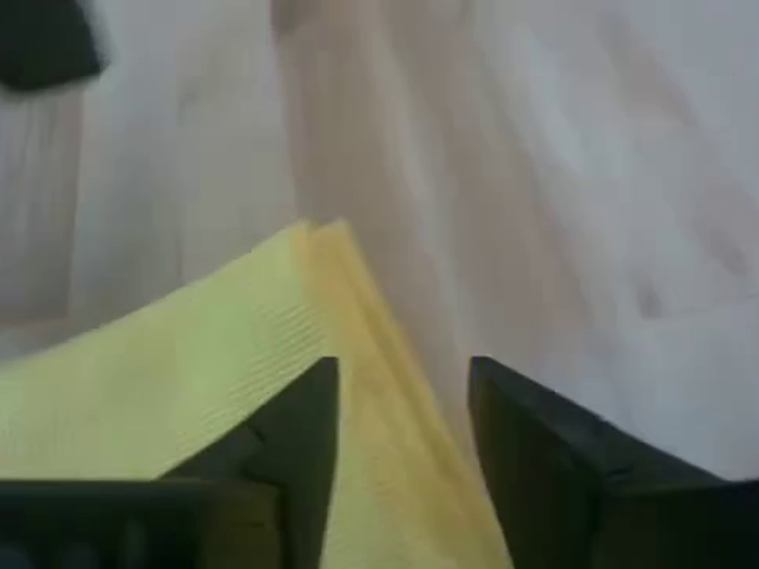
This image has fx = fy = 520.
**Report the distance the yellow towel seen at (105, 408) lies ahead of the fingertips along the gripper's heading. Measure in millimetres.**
Still 38 millimetres.

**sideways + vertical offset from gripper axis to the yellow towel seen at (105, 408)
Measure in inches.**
Go 3.4 inches to the left and 1.4 inches down.

